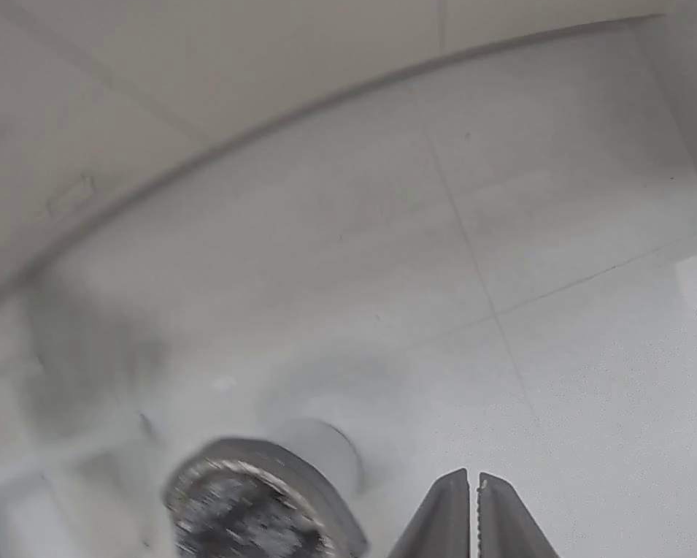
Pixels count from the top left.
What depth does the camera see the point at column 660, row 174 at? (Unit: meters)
0.523 meters
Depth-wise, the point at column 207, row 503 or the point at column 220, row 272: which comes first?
the point at column 207, row 503
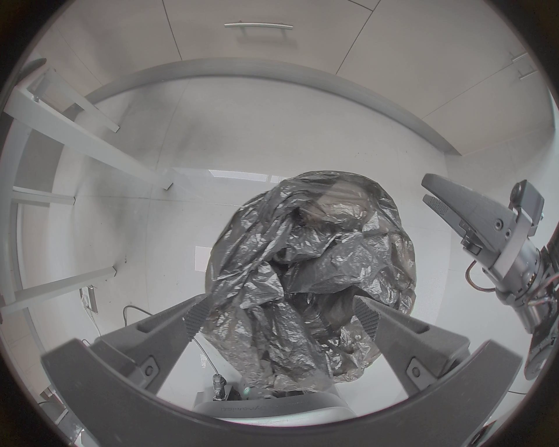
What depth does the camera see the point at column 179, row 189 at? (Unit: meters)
0.346 meters
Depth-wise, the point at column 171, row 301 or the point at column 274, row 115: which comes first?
the point at column 171, row 301
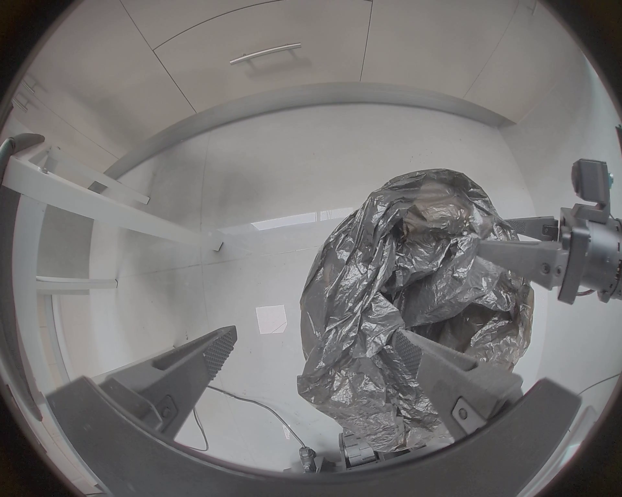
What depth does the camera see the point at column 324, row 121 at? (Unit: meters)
0.424 meters
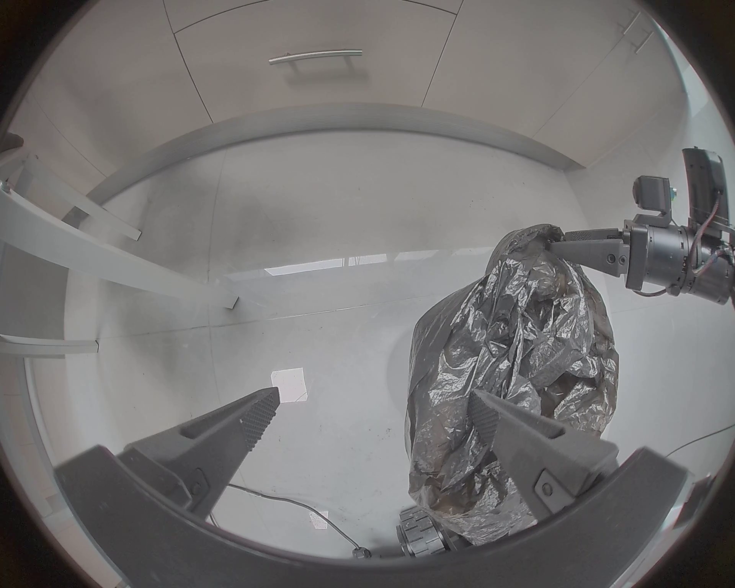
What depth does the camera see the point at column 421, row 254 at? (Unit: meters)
0.381 meters
